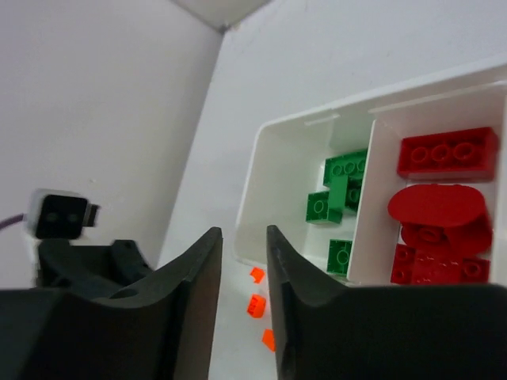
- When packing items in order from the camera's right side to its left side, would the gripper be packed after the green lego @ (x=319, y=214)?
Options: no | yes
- yes
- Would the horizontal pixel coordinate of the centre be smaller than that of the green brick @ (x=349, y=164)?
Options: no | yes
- yes
